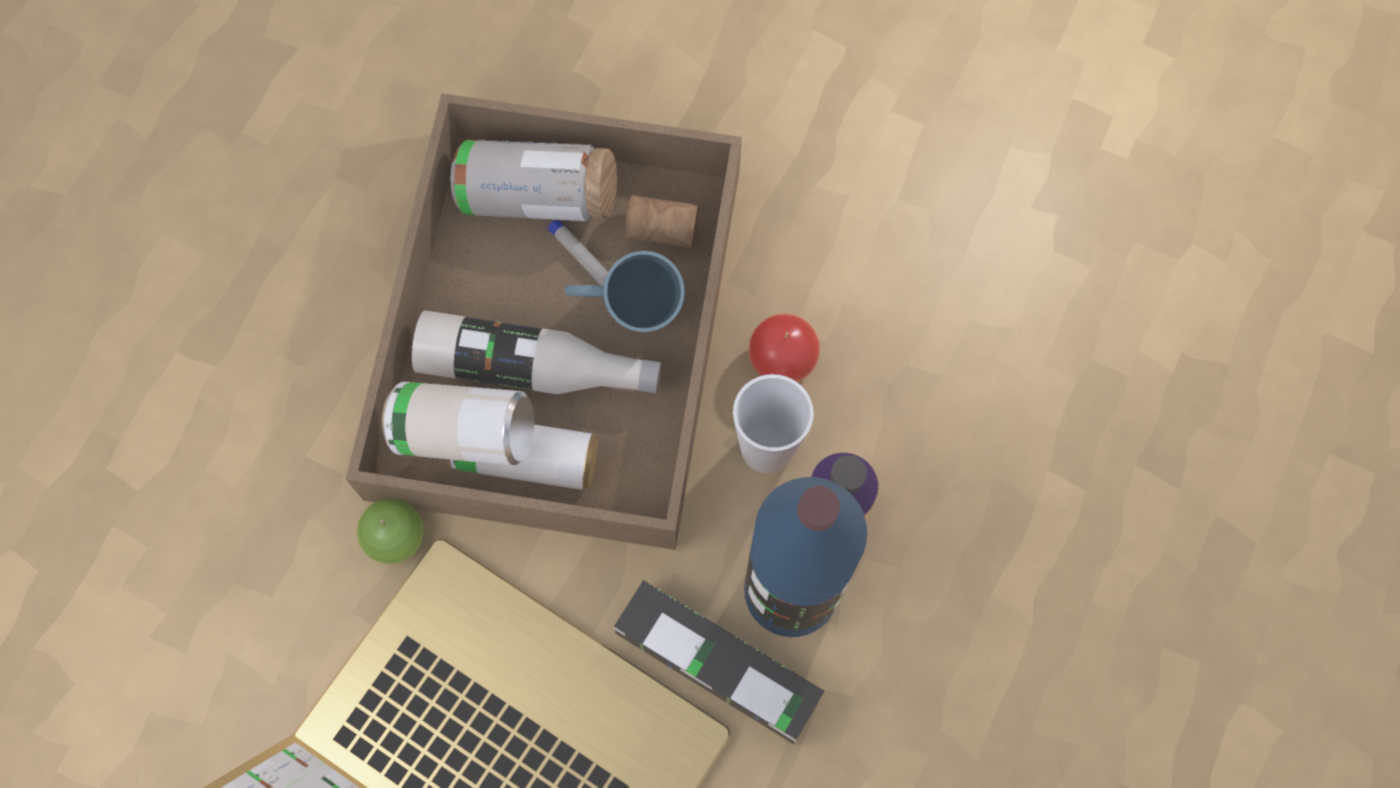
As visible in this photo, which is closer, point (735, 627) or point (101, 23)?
point (735, 627)

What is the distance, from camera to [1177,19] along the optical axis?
5.114ft

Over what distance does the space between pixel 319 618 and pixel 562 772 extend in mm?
268

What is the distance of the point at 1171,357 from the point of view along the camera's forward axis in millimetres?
1433

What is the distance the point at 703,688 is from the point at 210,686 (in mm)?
448

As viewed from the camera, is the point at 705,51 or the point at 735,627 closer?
the point at 735,627

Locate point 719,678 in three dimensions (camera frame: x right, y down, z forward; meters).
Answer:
(0.017, 0.252, 1.290)

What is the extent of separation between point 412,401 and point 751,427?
32.2 centimetres

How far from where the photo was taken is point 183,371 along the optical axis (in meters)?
1.422

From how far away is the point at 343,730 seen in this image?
1.299 m

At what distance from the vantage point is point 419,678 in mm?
1314

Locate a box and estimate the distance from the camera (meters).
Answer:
(718, 661), 1.294 meters

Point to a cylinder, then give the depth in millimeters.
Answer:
(661, 221), 1429 millimeters

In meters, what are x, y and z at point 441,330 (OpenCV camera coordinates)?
(-0.243, -0.060, 1.370)

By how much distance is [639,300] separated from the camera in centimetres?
143.0

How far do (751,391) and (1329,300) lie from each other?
1.981 feet

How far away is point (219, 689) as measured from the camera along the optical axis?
52.08 inches

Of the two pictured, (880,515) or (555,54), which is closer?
(880,515)

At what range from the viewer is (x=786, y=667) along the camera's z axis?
129.4 cm
